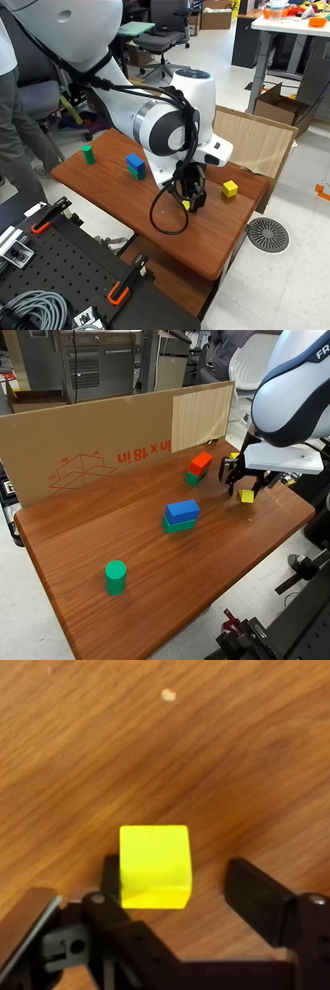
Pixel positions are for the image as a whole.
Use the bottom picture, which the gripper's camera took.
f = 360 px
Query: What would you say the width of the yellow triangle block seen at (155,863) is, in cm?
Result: The span of the yellow triangle block seen at (155,863) from edge to edge is 3.0 cm.
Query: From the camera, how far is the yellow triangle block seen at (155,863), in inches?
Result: The distance from the camera to the yellow triangle block seen at (155,863) is 6.1 in.
